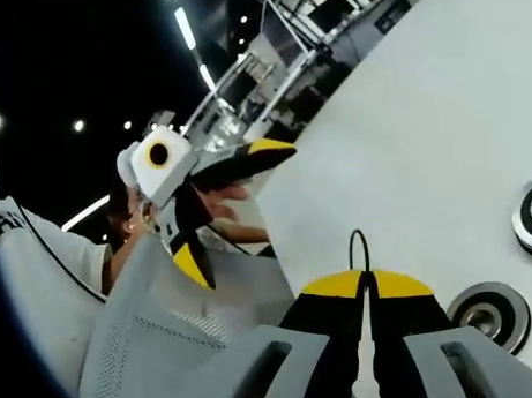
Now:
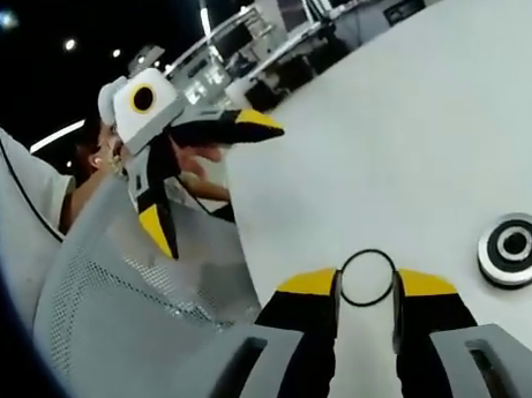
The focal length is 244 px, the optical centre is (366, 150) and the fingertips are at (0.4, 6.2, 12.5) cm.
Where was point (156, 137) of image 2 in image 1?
[179, 188]
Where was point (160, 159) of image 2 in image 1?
[188, 208]
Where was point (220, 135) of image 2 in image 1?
[239, 171]
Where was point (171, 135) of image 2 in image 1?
[193, 183]
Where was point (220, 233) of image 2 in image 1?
[263, 268]
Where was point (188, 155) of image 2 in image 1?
[215, 200]
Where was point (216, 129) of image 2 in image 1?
[232, 166]
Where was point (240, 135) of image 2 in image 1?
[256, 165]
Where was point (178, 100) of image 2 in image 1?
[194, 151]
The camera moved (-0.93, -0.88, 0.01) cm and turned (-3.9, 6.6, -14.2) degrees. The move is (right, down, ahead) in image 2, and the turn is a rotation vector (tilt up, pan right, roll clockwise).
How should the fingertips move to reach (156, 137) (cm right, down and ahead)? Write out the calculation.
Match in image 1: (179, 188)
Lens distortion: too large to triangulate
Depth ≈ 17.9 cm
Right of the camera ≈ -21.3 cm
Down from the camera ≈ -1.3 cm
From the fingertips = (right, down, depth) − fingertips = (-21.3, -1.3, 17.9) − (0.4, 6.2, 12.5) = (-21.7, -7.5, 5.4) cm
Between the fingers? no
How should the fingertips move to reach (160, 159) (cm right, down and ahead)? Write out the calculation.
Match in image 1: (188, 208)
Lens distortion: too large to triangulate
Depth ≈ 19.1 cm
Right of the camera ≈ -21.8 cm
Down from the camera ≈ 1.0 cm
From the fingertips = (right, down, depth) − fingertips = (-21.8, 1.0, 19.1) − (0.4, 6.2, 12.5) = (-22.2, -5.2, 6.6) cm
Between the fingers? no
